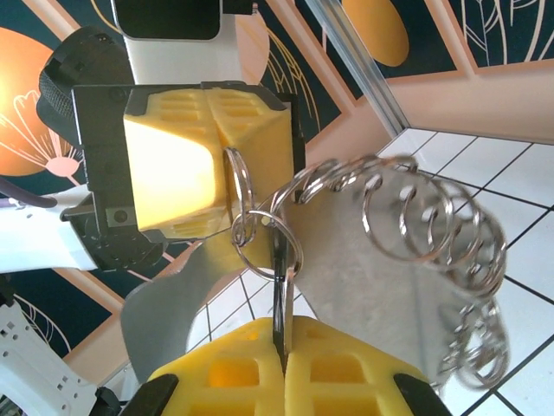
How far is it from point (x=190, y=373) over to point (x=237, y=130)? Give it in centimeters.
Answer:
5.9 cm
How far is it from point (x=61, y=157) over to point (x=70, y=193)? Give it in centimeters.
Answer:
46.4 cm
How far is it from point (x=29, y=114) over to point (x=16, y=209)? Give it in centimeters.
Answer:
46.7 cm
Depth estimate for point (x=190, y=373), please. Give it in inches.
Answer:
2.5 in
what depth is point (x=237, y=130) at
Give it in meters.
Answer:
0.091 m
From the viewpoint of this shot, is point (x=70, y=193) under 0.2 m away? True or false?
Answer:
false
